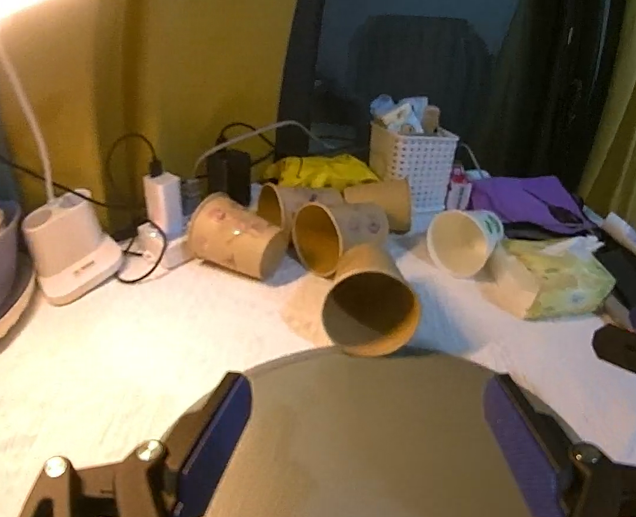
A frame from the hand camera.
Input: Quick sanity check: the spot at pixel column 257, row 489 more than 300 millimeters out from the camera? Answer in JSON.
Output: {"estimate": false}
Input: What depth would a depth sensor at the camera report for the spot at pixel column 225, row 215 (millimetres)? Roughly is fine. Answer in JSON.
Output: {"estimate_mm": 334}
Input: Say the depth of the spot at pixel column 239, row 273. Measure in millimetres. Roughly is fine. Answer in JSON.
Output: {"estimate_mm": 360}
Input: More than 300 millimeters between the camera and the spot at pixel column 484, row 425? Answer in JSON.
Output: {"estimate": false}
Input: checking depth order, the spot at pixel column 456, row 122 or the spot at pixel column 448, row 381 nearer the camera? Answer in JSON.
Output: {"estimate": "spot at pixel column 448, row 381"}
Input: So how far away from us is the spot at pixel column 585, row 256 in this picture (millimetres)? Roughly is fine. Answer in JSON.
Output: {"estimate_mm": 302}
